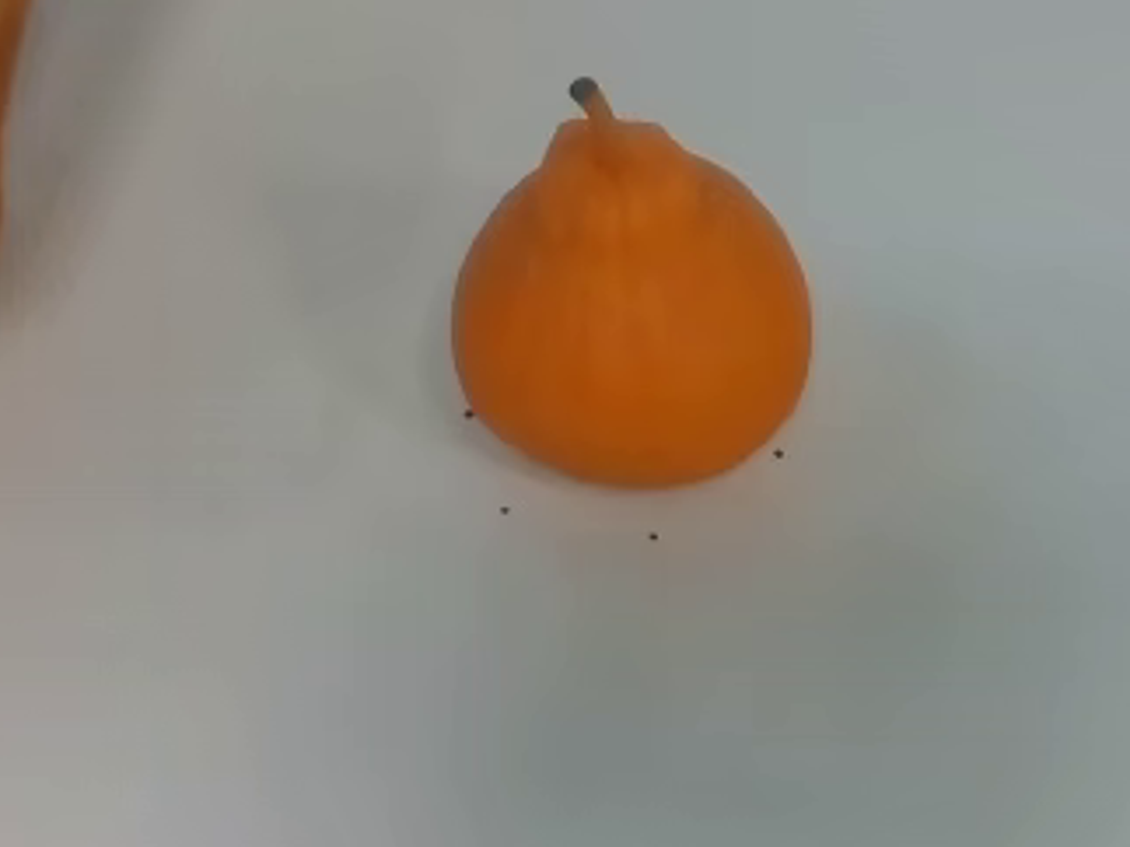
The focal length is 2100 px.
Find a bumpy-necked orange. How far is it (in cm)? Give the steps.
Position in the image: (638, 320)
Edges: (488, 223), (789, 415)
Apparent size = √((789 - 488)² + (415 - 223)²) = 357 px
Actual size ≈ 8.3 cm
Distance from the camera = focal length × actual size / apparent size = 2100 × 8.3 / 357 = 48.8 cm
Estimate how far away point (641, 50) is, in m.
0.63
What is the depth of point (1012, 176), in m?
0.58
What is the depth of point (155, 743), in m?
0.46
